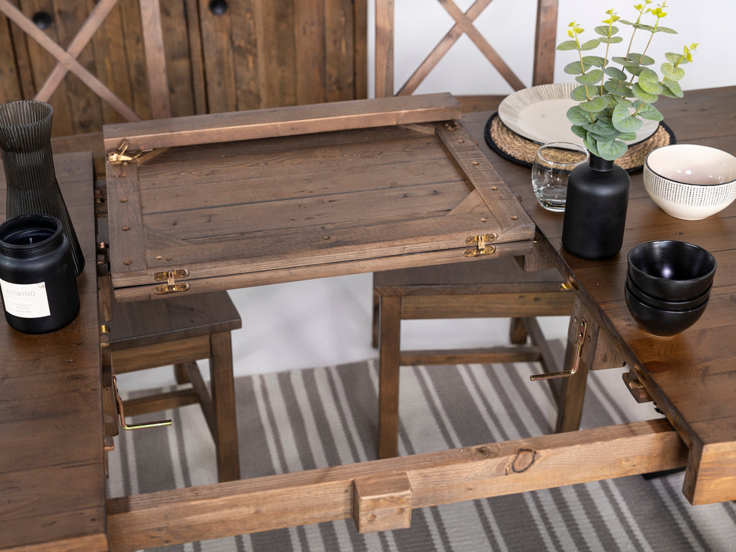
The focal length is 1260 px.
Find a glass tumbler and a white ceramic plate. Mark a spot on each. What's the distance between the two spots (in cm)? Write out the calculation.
Glass tumbler: at (555, 172), depth ≈ 205.7 cm
White ceramic plate: at (549, 115), depth ≈ 232.2 cm
Gap in the image plane ≈ 13.1 cm
Depth gap = 232.2 − 205.7 = 26.5 cm
Distance = √(gap in the image plane² + depth gap²) = √(13.1² + 26.5²) = 29.6 cm
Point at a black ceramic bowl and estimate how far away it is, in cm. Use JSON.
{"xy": [671, 269], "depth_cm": 183.9}
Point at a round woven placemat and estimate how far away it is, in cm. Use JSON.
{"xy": [529, 147], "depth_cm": 221.7}
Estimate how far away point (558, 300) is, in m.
2.350
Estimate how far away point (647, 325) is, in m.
1.784
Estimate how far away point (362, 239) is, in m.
1.936
